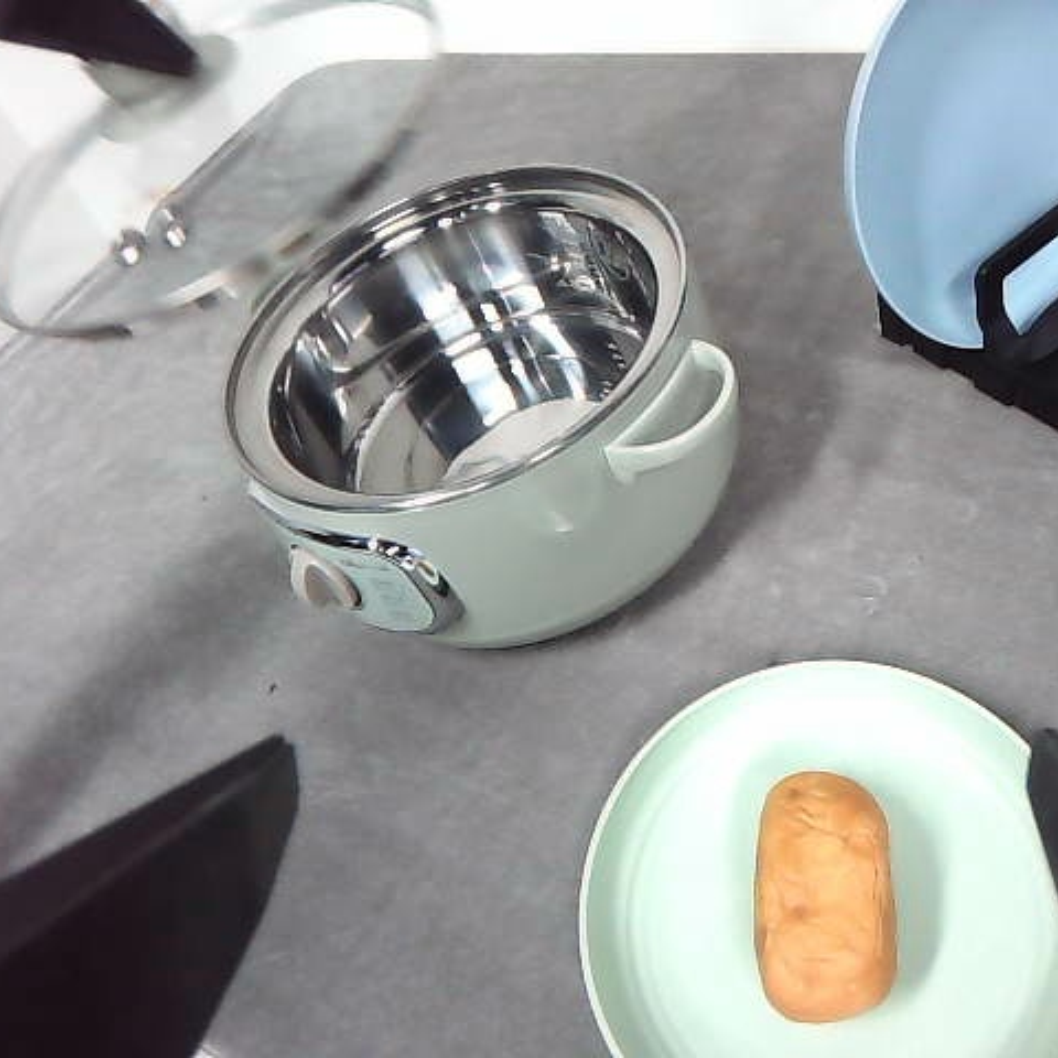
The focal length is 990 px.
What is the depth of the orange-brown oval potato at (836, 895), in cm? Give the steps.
Actual span ≈ 4.9 cm
Edges: (754, 900), (891, 893)
Span in the image = √((891 - 754)² + (900 - 893)²) = 137 px
Depth = focal length · actual span / span in the image = 990 · 4.9 / 137 = 35.4 cm
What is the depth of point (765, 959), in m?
0.355
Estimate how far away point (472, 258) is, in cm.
56.3
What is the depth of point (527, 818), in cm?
46.4
